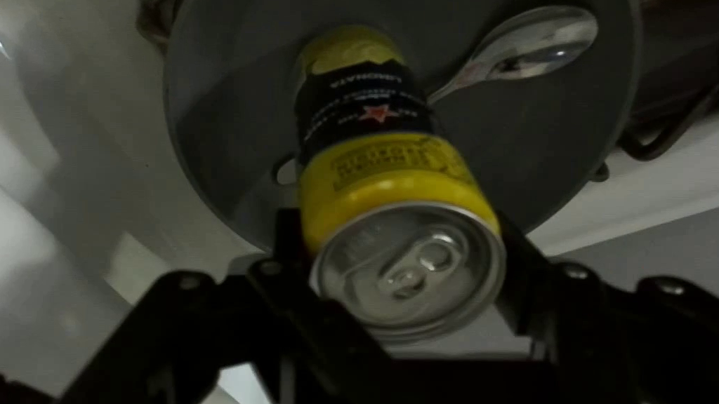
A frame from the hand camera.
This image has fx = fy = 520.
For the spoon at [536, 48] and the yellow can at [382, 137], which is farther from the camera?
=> the spoon
